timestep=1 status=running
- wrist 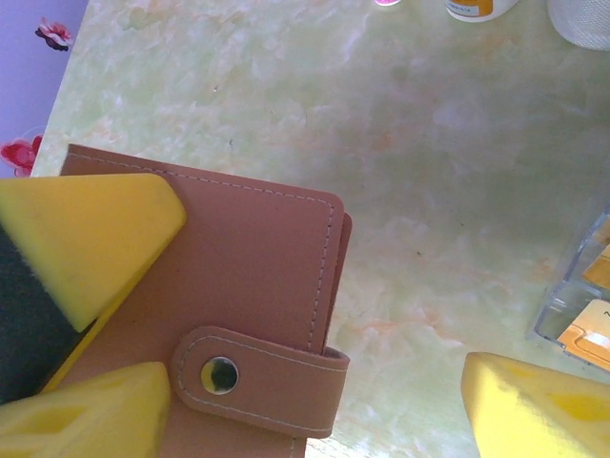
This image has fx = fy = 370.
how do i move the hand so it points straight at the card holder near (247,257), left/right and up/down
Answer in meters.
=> left by 0.018, then up by 0.024
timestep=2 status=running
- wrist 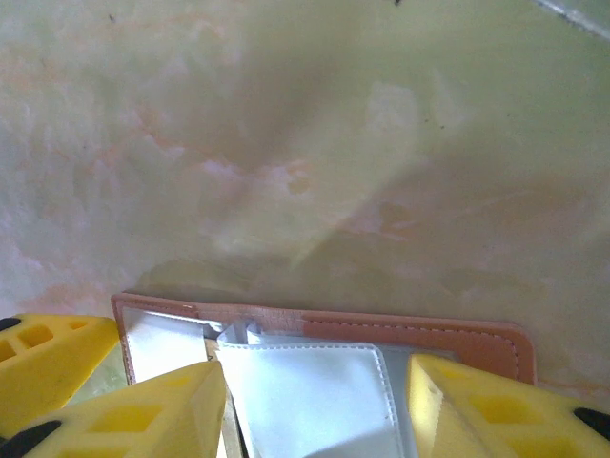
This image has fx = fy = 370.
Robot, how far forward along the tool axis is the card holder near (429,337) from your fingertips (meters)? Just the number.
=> 0.005
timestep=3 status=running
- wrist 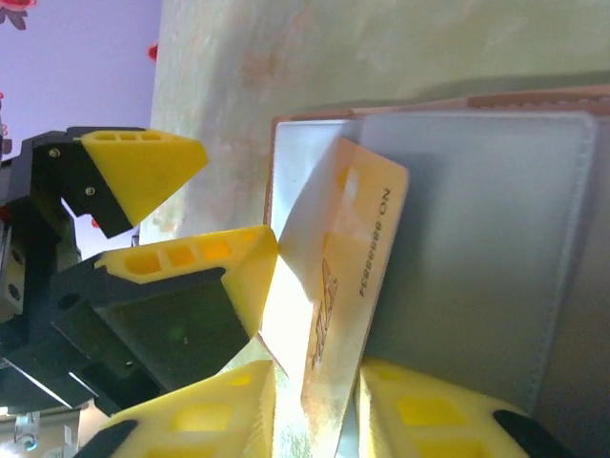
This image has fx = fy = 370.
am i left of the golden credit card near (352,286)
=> Yes
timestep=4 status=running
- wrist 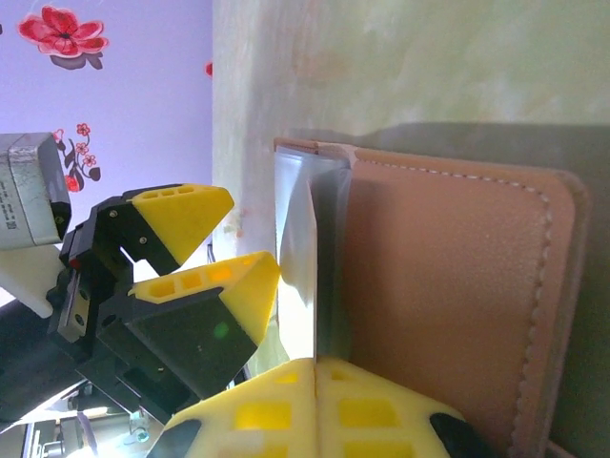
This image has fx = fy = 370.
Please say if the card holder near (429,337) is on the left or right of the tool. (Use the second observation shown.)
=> right
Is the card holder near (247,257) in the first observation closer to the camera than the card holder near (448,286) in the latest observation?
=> No
